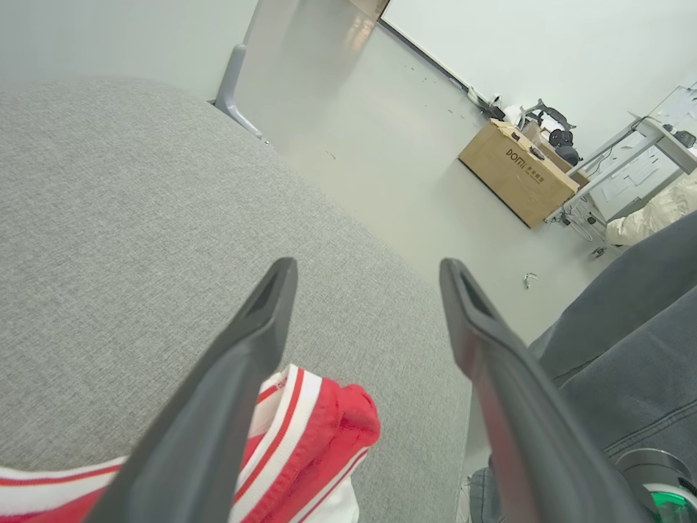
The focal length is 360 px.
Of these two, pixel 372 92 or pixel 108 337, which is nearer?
pixel 108 337

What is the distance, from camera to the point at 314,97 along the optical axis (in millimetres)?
1629

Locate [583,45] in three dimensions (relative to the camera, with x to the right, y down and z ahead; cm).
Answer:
(196.3, -180.1, 283.1)

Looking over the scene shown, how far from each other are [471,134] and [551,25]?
1374mm

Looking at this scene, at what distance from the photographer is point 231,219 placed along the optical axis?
306mm

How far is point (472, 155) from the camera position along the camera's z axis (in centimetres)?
194.2

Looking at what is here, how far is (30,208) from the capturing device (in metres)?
0.215

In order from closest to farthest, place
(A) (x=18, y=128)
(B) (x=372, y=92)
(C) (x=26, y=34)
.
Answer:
(A) (x=18, y=128)
(C) (x=26, y=34)
(B) (x=372, y=92)

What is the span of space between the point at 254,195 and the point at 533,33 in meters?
3.630

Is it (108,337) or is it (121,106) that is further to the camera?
(121,106)

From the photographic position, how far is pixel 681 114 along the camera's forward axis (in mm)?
2568

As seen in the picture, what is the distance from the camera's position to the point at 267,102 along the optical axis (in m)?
1.363

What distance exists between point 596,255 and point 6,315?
105.63 inches

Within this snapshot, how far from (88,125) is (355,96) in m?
1.801

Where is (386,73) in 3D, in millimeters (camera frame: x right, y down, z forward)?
(270, -1317, 2468)

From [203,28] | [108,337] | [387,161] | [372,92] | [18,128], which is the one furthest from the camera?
[372,92]

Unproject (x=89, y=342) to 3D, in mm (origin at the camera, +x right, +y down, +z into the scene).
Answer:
(-135, 42, 187)

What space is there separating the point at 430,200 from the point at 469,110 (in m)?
1.973

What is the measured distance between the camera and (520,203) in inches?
74.06

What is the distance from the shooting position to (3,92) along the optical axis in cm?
26.8

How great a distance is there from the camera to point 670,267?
20.08 inches

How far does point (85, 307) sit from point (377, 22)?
4019 millimetres
